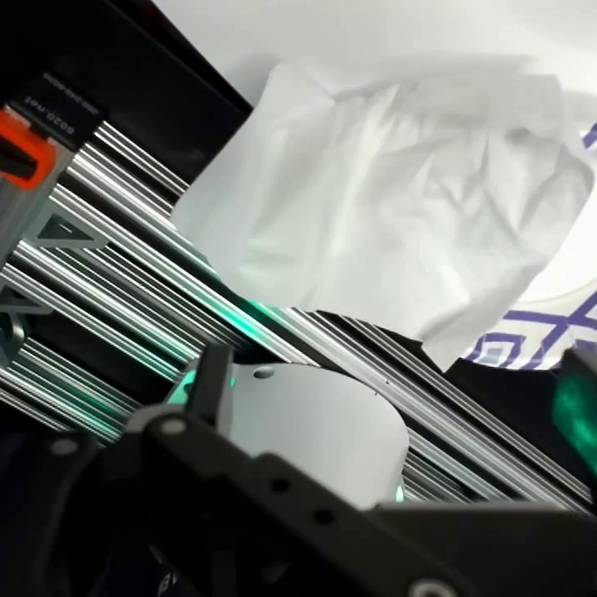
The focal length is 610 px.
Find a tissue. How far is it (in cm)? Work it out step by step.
Pixel: (382, 206)
Endpoints: (238, 132), (560, 243)
Apparent span = √((560 - 238)² + (243 - 132)²) = 341 px
True span ≈ 14.9 cm
Depth = focal length · true span / apparent span = 610 · 14.9 / 341 = 26.7 cm
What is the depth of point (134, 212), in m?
0.31
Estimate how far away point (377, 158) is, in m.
0.30
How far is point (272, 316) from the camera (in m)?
0.34
